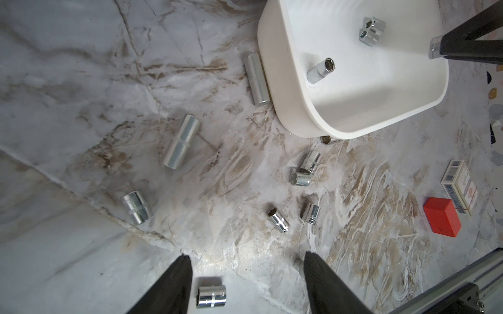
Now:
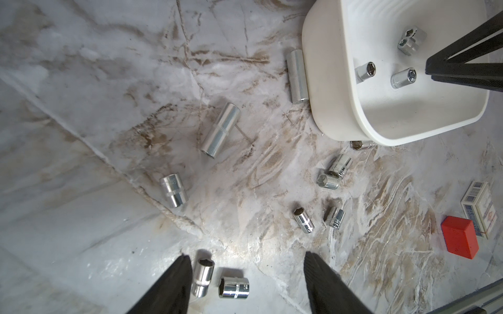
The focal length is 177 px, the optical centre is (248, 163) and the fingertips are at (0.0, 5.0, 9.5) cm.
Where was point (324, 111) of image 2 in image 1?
[285, 111]
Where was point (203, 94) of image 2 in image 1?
[161, 108]
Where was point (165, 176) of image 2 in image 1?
[126, 194]
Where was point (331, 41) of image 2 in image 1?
[279, 43]
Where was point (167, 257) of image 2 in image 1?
[138, 275]
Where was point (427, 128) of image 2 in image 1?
[390, 115]
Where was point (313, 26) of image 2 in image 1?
[265, 30]
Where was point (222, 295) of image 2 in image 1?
[198, 306]
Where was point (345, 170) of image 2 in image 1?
[315, 166]
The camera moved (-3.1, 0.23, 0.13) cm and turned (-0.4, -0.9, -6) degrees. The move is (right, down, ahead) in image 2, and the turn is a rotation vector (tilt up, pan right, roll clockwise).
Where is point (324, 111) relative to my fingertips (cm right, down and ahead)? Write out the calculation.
Match in image 1: (285, 111)
Lens distortion: small
With the camera's turn undone = (285, 111) rotated by (0.4, 0.9, 6) degrees = (293, 114)
Parallax in x = 293 - 324 = -31 px
Pixels from centre = 293 - 248 = 45 px
Depth = (focal length * move right - pixels from centre * move ahead) / parallax = (177 * (-3.1) - 45 * 0.13) / (-31) = (-548.7 - 5.85) / (-31) = -554.55 / (-31) = 17.9 cm
Right of the camera ~ 7.7 cm
Down from the camera ~ -4.9 cm
From the fingertips = (right, down, depth) - fingertips = (7.7, -4.9, 17.9) - (0.0, 5.0, 9.5) = (7.7, -9.9, 8.4) cm
If I closed now, would that point be between the fingertips? no
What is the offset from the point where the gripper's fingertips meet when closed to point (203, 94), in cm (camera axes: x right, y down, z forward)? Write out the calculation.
Match in image 1: (161, 108)
Lens distortion: small
With the camera's turn undone = (161, 108) rotated by (0.4, 0.9, 6) degrees = (170, 98)
Parallax in x = 170 - 203 = -33 px
Pixels from centre = 170 - 248 = -78 px
Depth = (focal length * move right - pixels from centre * move ahead) / parallax = (177 * (-3.1) - (-78) * 0.13) / (-33) = (-548.7 - (-10.14)) / (-33) = -538.56 / (-33) = 16.3 cm
Right of the camera ~ -4.1 cm
Down from the camera ~ -5.9 cm
From the fingertips = (right, down, depth) - fingertips = (-4.1, -5.9, 16.3) - (0.0, 5.0, 9.5) = (-4.1, -10.9, 6.8) cm
If I closed now, would that point be between the fingertips? no
